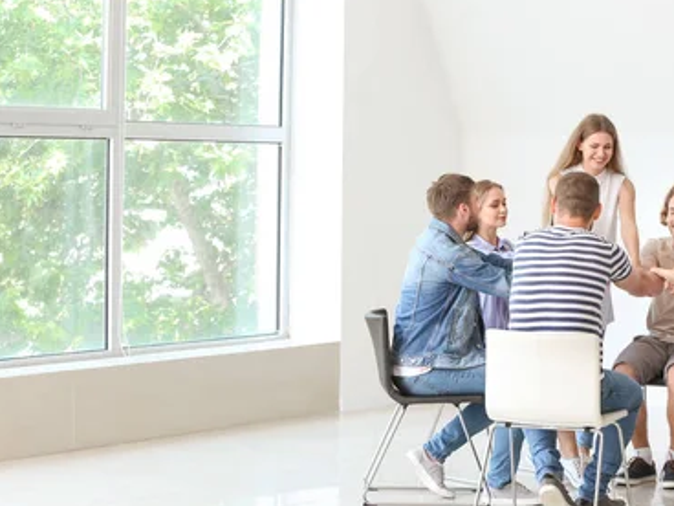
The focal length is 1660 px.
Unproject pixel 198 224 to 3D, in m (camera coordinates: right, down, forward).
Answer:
(-0.68, -0.14, 8.27)

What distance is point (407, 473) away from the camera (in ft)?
21.7

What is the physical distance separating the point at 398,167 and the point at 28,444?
8.73 feet

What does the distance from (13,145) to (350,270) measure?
1937 mm

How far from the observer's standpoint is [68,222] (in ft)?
25.1

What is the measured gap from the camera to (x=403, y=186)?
8766mm

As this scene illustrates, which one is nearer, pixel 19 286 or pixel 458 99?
pixel 19 286

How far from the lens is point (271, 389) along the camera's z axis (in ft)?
26.7

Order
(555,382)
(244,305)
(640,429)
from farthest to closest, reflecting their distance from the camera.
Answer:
(244,305)
(640,429)
(555,382)

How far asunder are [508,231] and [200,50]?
2186mm

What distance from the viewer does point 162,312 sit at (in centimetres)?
812

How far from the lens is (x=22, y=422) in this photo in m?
7.03

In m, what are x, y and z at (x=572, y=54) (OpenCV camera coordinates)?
(1.21, -1.03, 8.56)

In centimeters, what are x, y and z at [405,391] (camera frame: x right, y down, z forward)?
(24, 49, 592)

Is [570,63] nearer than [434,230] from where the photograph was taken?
No

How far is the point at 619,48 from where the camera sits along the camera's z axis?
839 cm

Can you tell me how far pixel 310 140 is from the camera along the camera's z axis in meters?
8.59

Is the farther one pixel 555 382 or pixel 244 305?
pixel 244 305

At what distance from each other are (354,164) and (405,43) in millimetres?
744

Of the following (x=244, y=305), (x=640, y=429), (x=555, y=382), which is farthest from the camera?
(x=244, y=305)

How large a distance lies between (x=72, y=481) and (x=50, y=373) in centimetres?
80

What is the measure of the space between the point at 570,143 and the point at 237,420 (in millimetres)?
2405

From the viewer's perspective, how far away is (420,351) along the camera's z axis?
19.4 feet
